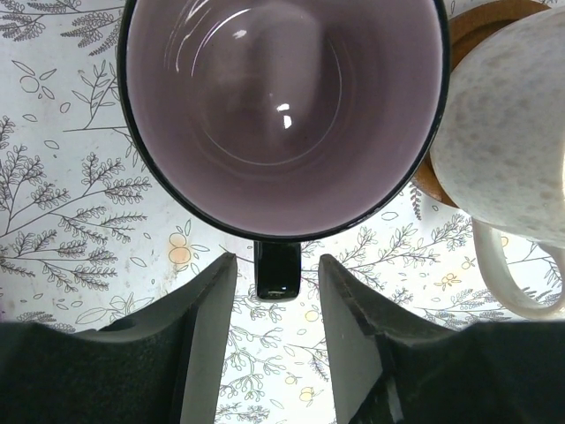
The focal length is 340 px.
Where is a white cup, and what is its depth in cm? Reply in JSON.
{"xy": [499, 145], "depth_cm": 12.1}
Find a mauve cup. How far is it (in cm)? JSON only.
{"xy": [283, 117], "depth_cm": 16.9}
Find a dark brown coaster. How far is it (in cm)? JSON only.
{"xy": [478, 24], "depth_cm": 17.1}
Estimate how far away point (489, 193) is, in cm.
13.4
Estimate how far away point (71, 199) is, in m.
0.184
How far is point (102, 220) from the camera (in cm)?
18.9
